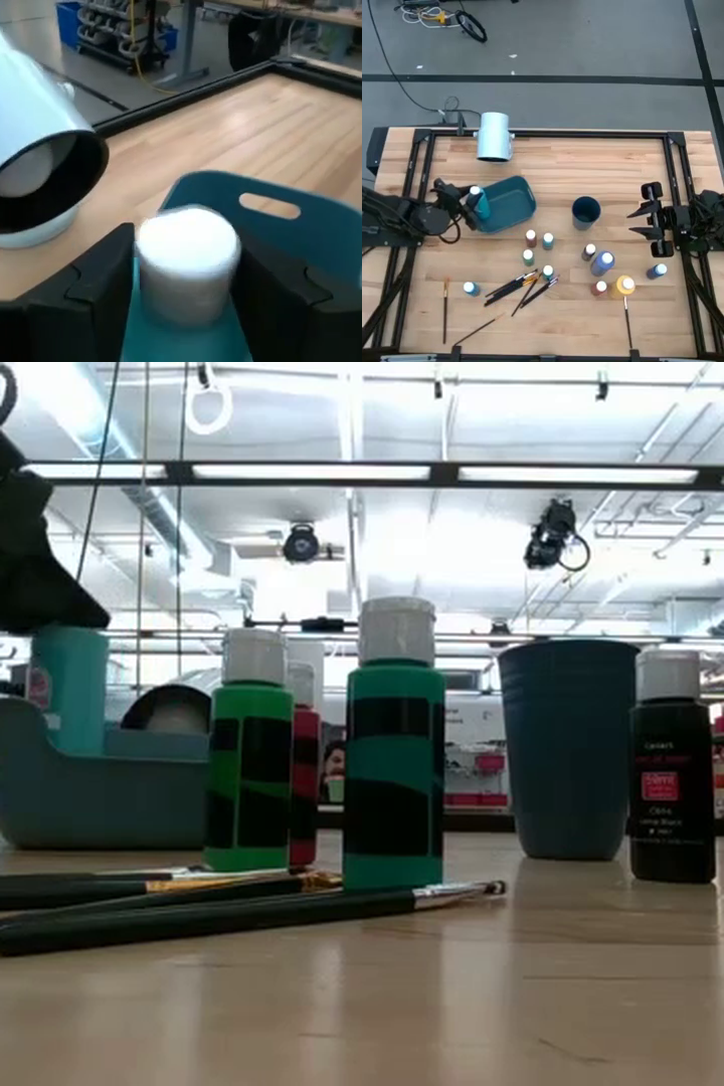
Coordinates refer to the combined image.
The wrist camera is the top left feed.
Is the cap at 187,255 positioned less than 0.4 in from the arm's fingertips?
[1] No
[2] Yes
[1] No
